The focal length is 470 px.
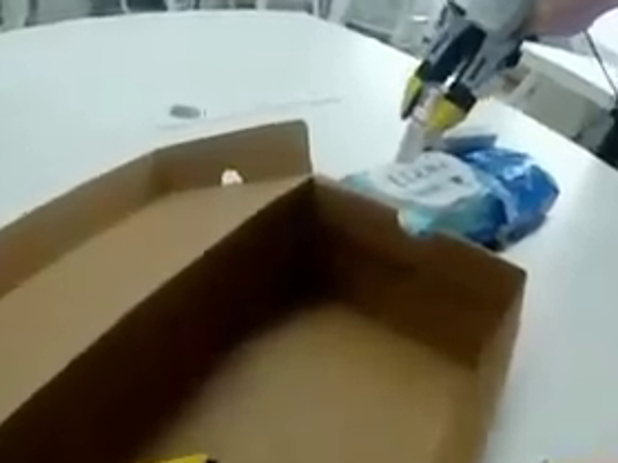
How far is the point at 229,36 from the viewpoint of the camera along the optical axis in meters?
0.897

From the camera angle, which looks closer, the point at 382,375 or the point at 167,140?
the point at 382,375

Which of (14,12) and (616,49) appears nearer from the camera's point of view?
(14,12)

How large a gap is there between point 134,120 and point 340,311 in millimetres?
352

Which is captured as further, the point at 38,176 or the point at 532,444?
the point at 38,176

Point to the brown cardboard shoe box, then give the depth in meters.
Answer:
[277,397], 0.266 meters

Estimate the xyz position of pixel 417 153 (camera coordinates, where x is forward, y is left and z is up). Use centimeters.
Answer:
(47.5, -11.1, 8.2)

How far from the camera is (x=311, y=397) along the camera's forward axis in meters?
0.270

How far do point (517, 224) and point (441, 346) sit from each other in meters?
0.207

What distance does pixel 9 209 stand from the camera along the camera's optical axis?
1.164 feet

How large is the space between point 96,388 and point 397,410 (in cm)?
17.9

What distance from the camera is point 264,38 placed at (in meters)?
0.926

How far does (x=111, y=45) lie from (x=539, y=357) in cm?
81.2

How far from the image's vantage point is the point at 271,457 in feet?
0.765

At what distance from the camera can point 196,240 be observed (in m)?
0.251

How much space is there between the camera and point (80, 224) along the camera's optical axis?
12.60 inches

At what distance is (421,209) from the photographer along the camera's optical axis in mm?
362

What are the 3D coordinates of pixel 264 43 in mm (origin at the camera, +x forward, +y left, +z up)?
(894, 96, 379)
